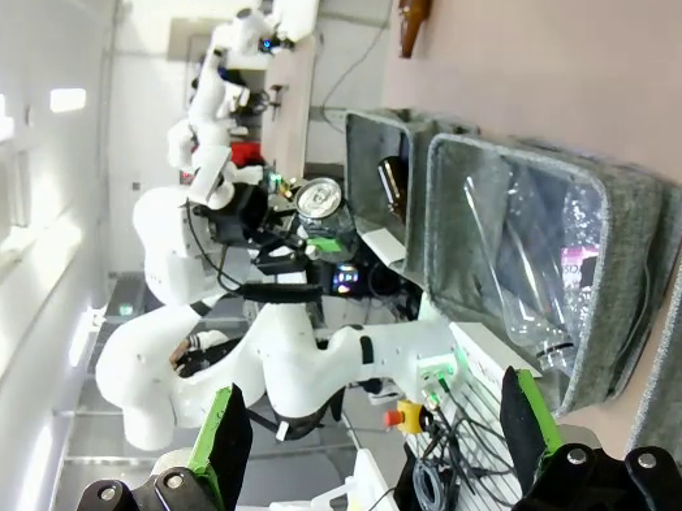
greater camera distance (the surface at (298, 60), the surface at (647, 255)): the surface at (298, 60)
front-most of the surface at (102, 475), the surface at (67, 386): the surface at (102, 475)
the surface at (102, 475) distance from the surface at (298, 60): 2.93 m
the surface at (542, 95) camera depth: 0.51 m
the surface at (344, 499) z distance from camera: 1.22 m
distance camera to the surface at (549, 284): 0.49 m
